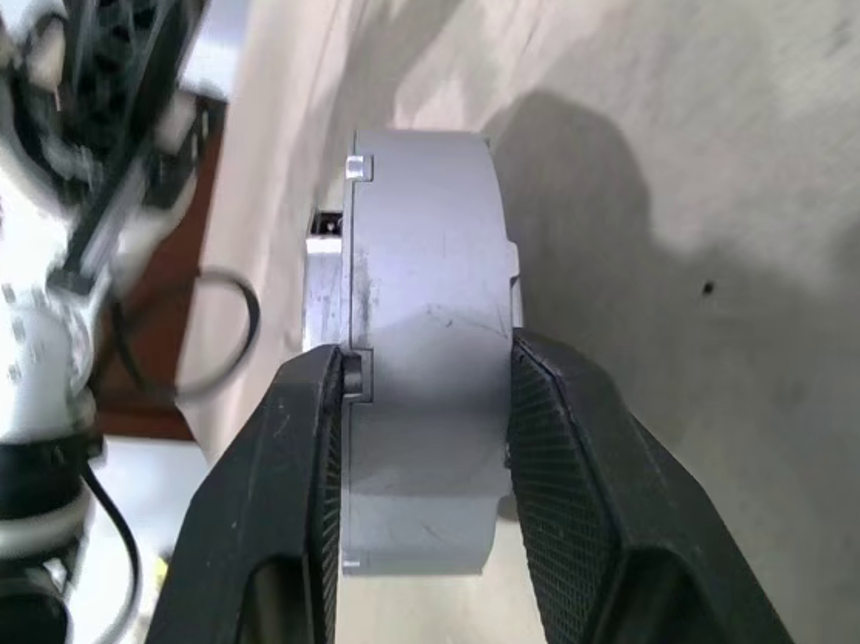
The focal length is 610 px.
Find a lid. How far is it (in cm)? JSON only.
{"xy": [426, 320], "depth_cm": 9.2}
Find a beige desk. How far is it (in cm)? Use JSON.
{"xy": [712, 118], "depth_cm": 10.4}
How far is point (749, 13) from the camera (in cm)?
10.0
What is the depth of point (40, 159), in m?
0.18
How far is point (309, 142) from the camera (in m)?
0.33
